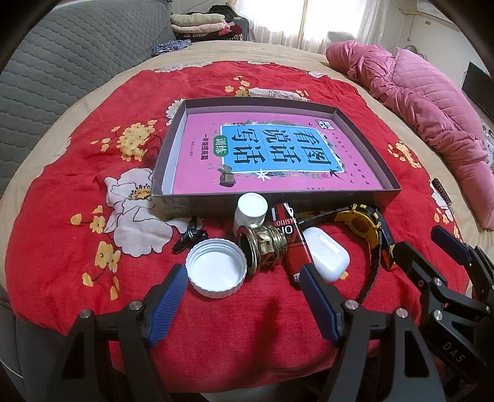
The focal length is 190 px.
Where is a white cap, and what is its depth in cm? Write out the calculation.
Pixel: (215, 263)
Endpoints: (210, 238), (224, 297)
Apparent size = sqrt((224 - 210)^2 + (297 - 238)^2) = 61 px
Actual size ≈ 5.1 cm
Depth = focal length * actual size / apparent size = 190 * 5.1 / 61 = 15.9 cm
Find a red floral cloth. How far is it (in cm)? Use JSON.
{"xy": [259, 335], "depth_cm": 13.1}
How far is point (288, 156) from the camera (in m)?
0.245
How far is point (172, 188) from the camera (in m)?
0.201
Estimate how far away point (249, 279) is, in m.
0.157
